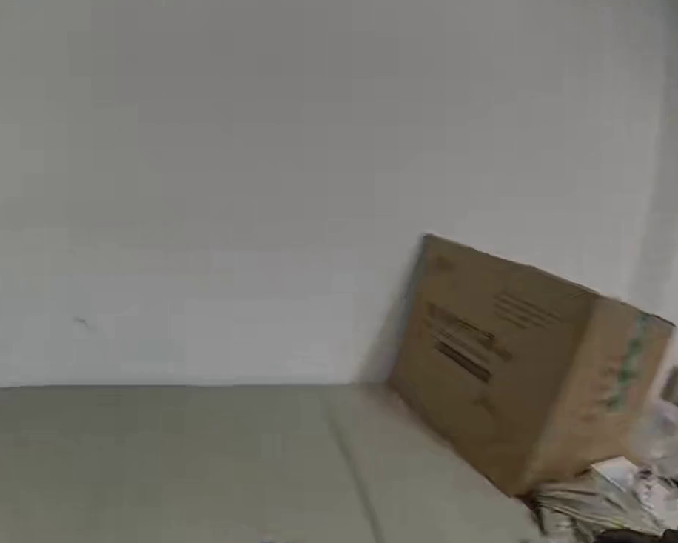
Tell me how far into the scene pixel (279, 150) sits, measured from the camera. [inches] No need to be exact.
41 inches.
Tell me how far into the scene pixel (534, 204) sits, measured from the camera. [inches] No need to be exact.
57 inches.
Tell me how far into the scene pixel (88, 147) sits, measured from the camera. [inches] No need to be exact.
33 inches.
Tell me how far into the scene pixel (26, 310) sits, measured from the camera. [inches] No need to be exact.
32 inches.
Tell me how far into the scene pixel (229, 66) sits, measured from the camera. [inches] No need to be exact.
37 inches.
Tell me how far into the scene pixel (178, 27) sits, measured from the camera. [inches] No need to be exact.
34 inches.
